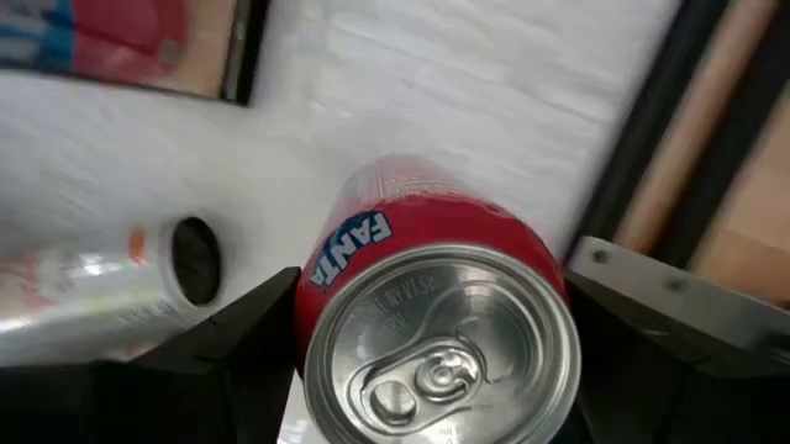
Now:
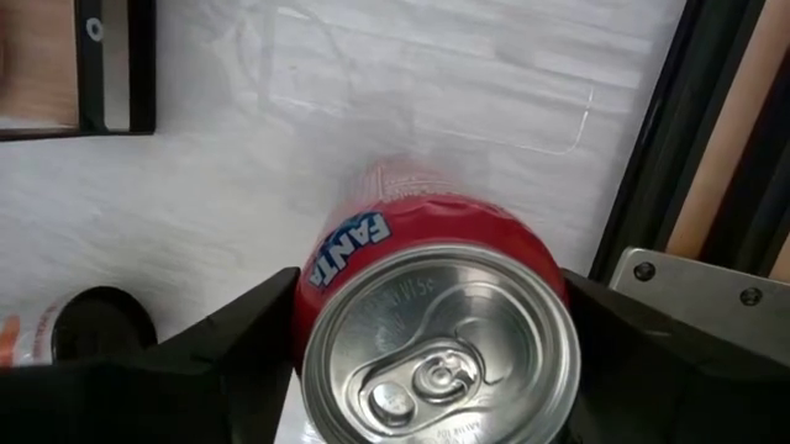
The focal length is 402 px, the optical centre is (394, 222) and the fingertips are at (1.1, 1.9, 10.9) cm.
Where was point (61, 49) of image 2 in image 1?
[213, 41]
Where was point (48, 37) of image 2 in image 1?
[211, 33]
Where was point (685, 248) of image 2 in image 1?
[633, 240]
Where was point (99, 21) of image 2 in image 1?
[240, 26]
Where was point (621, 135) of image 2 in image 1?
[594, 153]
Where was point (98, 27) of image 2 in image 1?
[240, 29]
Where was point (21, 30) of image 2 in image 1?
[194, 24]
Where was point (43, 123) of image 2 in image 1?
[193, 90]
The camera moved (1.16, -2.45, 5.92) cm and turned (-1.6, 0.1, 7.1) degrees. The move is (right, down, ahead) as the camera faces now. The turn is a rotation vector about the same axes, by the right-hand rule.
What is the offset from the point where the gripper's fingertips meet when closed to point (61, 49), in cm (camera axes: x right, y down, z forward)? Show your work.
In image 1: (213, 41)
Lens distortion: small
With the camera's turn undone = (213, 41) rotated by (1.6, -0.1, -7.1) degrees = (188, 51)
Parallax in x = 188 - 61 = 127 px
Pixels from centre = 188 - 394 = -206 px
Depth = (focal length · move right - pixels from centre · move ahead) / parallax = (402 · 1.16 - (-206) · 5.92) / 127 = (466.32 - (-1219.52)) / 127 = 1685.84 / 127 = 13.3 cm
Right of the camera ≈ -11.2 cm
Down from the camera ≈ -5.8 cm
From the fingertips = (right, down, depth) - fingertips = (-11.2, -5.8, 13.3) - (1.1, 1.9, 10.9) = (-12.3, -7.7, 2.4) cm
Would the fingertips close on that exact spot? no
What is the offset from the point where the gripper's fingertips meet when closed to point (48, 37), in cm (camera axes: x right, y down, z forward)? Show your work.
In image 1: (211, 33)
Lens distortion: small
With the camera's turn undone = (211, 33) rotated by (1.6, -0.1, -7.1) degrees = (185, 44)
Parallax in x = 185 - 48 = 137 px
Pixels from centre = 185 - 394 = -209 px
Depth = (focal length · move right - pixels from centre · move ahead) / parallax = (402 · 1.16 - (-209) · 5.92) / 137 = (466.32 - (-1237.28)) / 137 = 1703.6 / 137 = 12.4 cm
Right of the camera = (x - centre x) · depth / focal length = (48 - 394) · 12.4 / 402 = -10.7 cm
Down from the camera = (y - centre y) · depth / focal length = (37 - 222) · 12.4 / 402 = -5.7 cm
From the fingertips = (right, down, depth) - fingertips = (-10.7, -5.7, 12.4) - (1.1, 1.9, 10.9) = (-11.8, -7.6, 1.5) cm
Would the fingertips close on that exact spot? no
